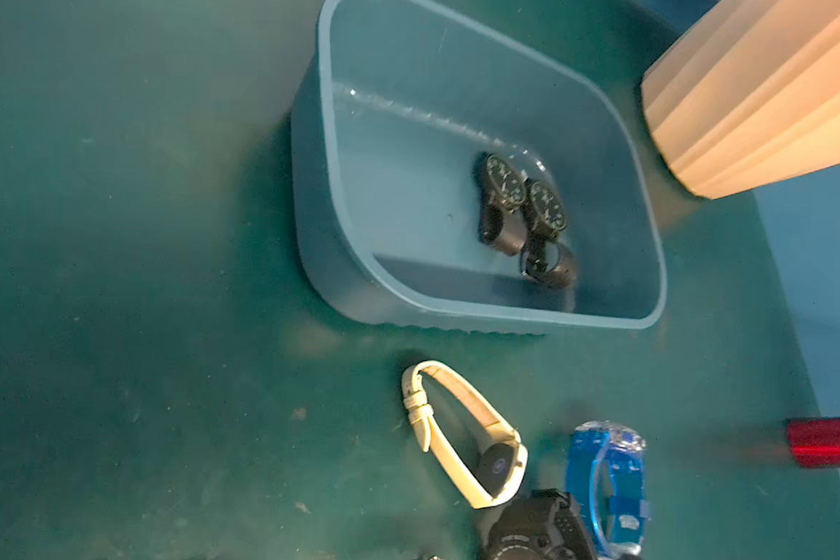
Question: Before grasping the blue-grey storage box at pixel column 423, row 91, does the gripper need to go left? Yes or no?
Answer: No.

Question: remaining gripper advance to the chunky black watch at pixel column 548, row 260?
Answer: Approx. 0.229 m.

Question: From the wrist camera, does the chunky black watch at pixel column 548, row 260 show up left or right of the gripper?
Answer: Right.

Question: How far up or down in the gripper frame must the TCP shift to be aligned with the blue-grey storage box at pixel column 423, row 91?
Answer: Up by 0.047 m.

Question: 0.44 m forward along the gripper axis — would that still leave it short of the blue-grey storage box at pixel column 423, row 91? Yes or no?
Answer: No.

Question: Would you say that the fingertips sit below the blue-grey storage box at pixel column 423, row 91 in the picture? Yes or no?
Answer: Yes.

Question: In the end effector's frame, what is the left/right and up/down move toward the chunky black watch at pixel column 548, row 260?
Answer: Right by 0.122 m; down by 0.049 m.

